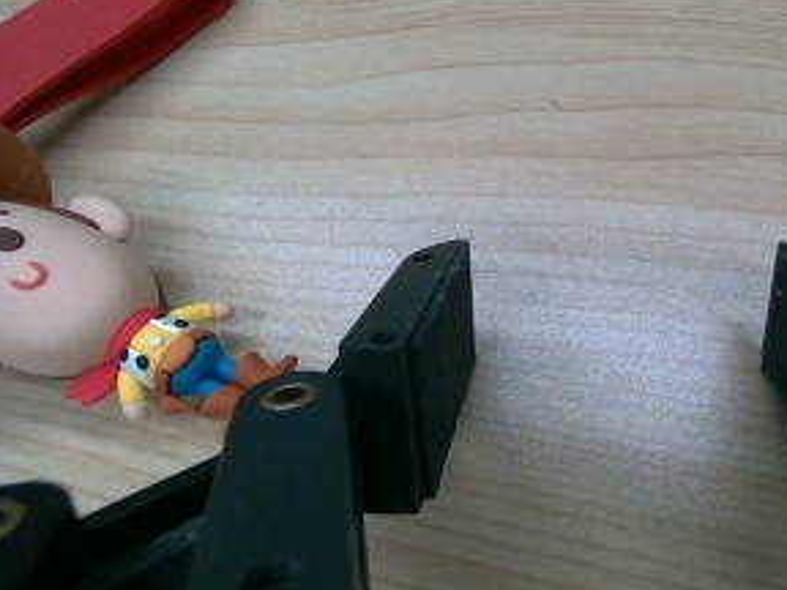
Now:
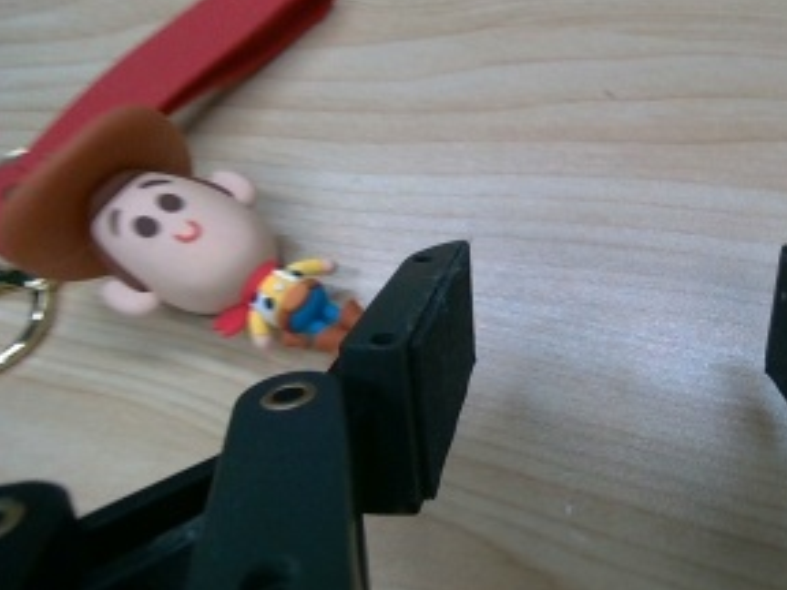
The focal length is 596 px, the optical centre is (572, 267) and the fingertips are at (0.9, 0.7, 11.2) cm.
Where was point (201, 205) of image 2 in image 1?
[53, 240]
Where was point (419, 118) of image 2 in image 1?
[337, 130]
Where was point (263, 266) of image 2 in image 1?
[137, 314]
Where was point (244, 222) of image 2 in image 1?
[113, 260]
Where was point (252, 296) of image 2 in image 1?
[122, 353]
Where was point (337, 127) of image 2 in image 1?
[239, 140]
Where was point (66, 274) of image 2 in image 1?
out of view
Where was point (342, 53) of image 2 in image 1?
[246, 54]
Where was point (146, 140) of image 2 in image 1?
out of view
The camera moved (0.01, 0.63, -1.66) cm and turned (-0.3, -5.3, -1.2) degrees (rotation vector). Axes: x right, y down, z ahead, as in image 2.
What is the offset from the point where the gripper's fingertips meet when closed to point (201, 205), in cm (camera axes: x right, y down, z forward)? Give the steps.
Same point in image 1: (53, 240)
Lens distortion: small
Corrected for the turn = (53, 240) rotated by (0.3, 5.3, 1.2) degrees = (143, 229)
Shift in x = 143 - 201 = -58 px
Pixels from centre = 143 - 572 = -429 px
Depth = (focal length · move right - pixels from centre · move ahead) / shift = (596 · 0.01 - (-429) · (-1.66)) / (-58) = (5.96 - 712.14) / (-58) = -706.18 / (-58) = 12.2 cm
Right of the camera = (x - centre x) · depth / focal length = (201 - 572) · 12.2 / 596 = -7.6 cm
Down from the camera = (y - centre y) · depth / focal length = (205 - 267) · 12.2 / 596 = -1.3 cm
From the fingertips = (right, down, depth) - fingertips = (-7.6, -1.3, 12.2) - (0.9, 0.7, 11.2) = (-8.5, -2.0, 1.0) cm
If I closed now, would that point be between the fingertips? no
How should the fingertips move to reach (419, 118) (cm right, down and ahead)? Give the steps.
Same point in image 1: (337, 130)
Lens distortion: small
Corrected for the turn = (337, 130) rotated by (0.3, 5.3, 1.2) degrees = (401, 127)
Shift in x = 401 - 419 = -18 px
Pixels from centre = 401 - 572 = -171 px
Depth = (focal length · move right - pixels from centre · move ahead) / shift = (596 · 0.01 - (-171) · (-1.66)) / (-18) = (5.96 - 283.86) / (-18) = -277.9 / (-18) = 15.4 cm
Right of the camera = (x - centre x) · depth / focal length = (419 - 572) · 15.4 / 596 = -4.0 cm
Down from the camera = (y - centre y) · depth / focal length = (118 - 267) · 15.4 / 596 = -3.8 cm
From the fingertips = (right, down, depth) - fingertips = (-4.0, -3.8, 15.4) - (0.9, 0.7, 11.2) = (-4.9, -4.5, 4.2) cm
If I closed now, would that point be between the fingertips? no
